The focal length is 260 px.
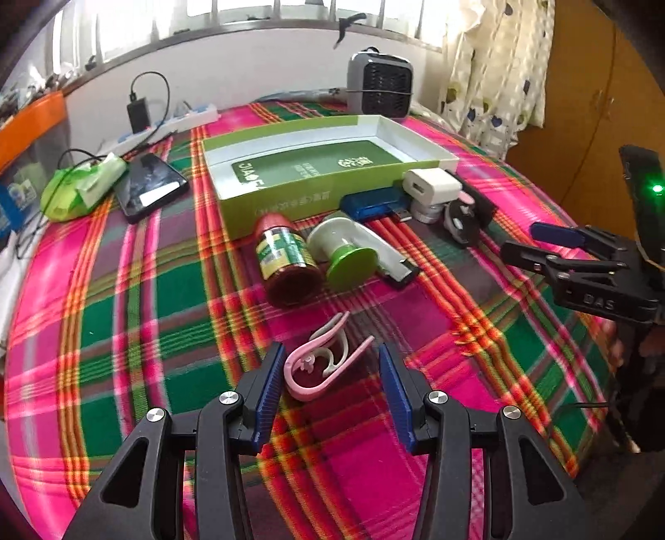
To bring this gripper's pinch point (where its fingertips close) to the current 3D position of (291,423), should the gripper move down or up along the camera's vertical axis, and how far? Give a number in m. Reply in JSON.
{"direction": "down", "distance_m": 0.030}

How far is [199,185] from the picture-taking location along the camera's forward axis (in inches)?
8.65

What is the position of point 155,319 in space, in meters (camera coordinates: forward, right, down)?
(0.130, -0.109, 0.023)

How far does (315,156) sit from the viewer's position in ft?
0.853

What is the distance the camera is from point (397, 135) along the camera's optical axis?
0.941 feet

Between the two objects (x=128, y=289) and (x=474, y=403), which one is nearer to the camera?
(x=474, y=403)

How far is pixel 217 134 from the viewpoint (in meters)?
0.312

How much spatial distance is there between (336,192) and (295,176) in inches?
2.62

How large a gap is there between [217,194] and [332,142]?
0.644ft

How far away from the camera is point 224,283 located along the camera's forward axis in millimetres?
150

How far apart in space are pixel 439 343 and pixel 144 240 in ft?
0.758

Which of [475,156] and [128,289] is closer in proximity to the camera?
[128,289]

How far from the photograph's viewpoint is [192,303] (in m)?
0.139

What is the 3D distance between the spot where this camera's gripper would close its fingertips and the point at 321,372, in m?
0.015

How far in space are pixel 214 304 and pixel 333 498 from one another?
122 mm

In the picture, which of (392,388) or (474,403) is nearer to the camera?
(392,388)

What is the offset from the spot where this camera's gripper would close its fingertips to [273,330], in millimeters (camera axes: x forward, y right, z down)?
(3, -31, -9)

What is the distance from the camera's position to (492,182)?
0.281 m

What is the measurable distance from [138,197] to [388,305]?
256mm

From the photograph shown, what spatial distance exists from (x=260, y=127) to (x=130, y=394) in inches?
10.90

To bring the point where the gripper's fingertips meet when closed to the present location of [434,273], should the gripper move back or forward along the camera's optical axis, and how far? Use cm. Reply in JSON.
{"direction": "forward", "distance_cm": 3.7}

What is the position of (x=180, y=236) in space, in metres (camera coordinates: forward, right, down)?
(0.174, -0.119, -0.037)

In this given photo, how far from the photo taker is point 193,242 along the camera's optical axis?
0.170 m

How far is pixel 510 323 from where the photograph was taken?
0.144 metres

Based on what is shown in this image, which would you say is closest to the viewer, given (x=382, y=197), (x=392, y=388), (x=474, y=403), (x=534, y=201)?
(x=392, y=388)

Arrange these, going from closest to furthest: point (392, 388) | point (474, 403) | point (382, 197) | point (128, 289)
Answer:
1. point (392, 388)
2. point (474, 403)
3. point (128, 289)
4. point (382, 197)

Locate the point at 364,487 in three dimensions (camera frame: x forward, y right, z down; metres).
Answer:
(0.086, 0.015, 0.091)
